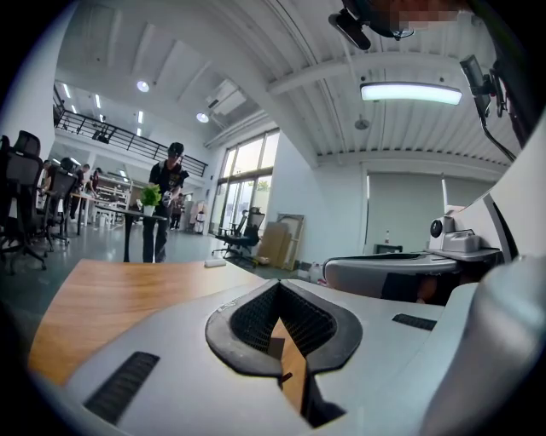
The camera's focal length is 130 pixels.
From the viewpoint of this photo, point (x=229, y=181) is four hundred fifty-three centimetres away.
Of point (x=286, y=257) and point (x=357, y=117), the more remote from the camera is point (x=286, y=257).
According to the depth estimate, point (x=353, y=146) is two hundred twelve centimetres from the camera.
